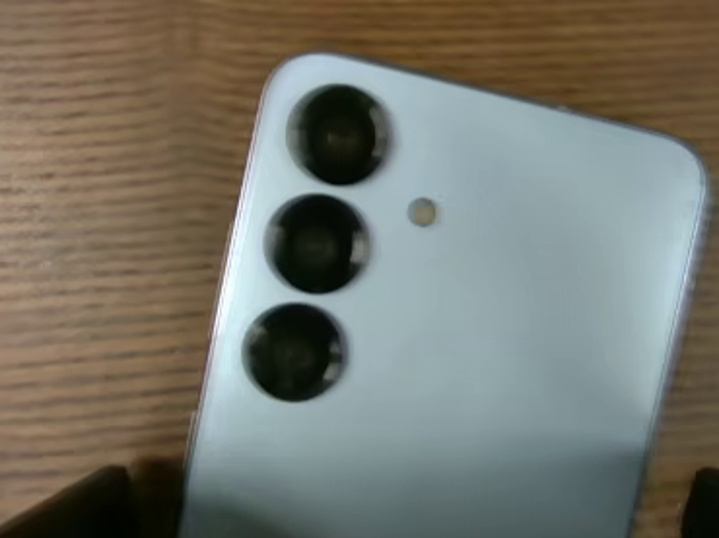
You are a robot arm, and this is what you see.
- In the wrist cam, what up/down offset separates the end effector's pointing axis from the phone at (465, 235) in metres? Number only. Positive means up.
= +0.04
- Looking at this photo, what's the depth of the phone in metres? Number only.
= 0.09
